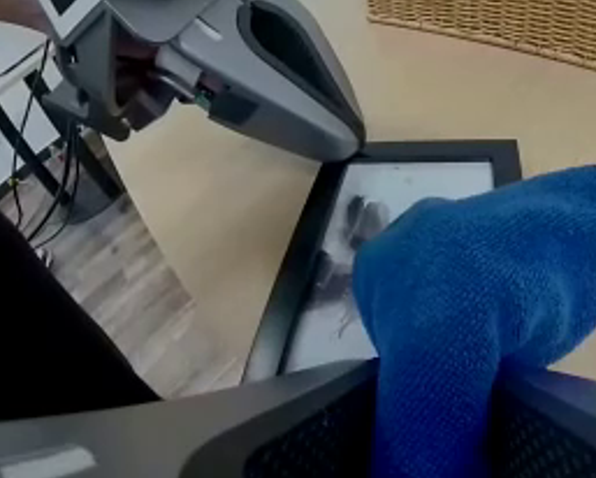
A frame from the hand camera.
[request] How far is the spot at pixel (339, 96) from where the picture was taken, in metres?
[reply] Approximately 0.179 metres
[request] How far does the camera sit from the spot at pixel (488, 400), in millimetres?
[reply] Approximately 74 millimetres
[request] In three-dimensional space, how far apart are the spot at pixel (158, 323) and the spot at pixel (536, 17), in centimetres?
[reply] Approximately 128.8 centimetres
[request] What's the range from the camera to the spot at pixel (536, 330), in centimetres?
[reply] Approximately 7.8 centimetres
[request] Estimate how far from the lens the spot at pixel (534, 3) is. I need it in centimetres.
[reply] Approximately 19.9 centimetres
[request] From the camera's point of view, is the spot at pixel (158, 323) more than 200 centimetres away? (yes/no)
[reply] No
